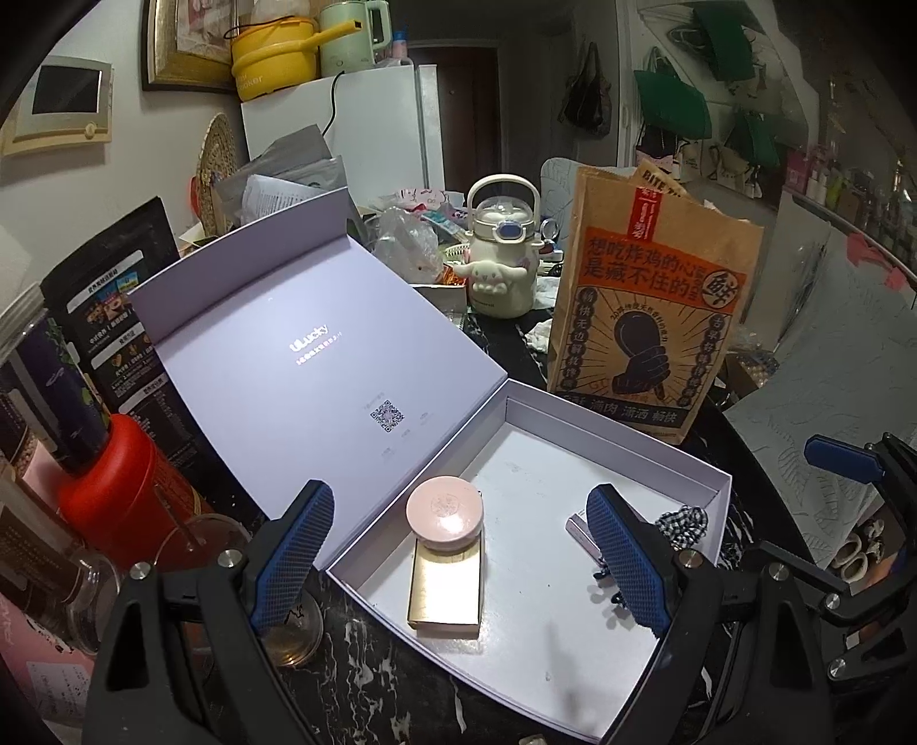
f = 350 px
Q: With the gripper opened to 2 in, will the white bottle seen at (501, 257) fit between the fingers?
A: nope
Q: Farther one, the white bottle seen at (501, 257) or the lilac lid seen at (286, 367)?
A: the white bottle
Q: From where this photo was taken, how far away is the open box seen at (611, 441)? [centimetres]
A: 27.8 cm
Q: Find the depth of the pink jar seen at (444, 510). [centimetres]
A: 21.4 cm
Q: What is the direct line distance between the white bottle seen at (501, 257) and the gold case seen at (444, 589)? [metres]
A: 0.366 m
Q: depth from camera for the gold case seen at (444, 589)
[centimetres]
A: 19.5 cm
